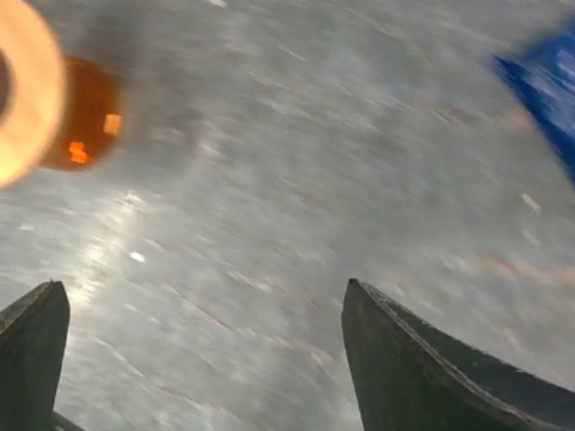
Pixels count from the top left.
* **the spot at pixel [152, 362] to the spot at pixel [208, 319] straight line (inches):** 2.3
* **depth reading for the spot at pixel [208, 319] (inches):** 18.8
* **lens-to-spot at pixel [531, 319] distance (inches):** 17.9
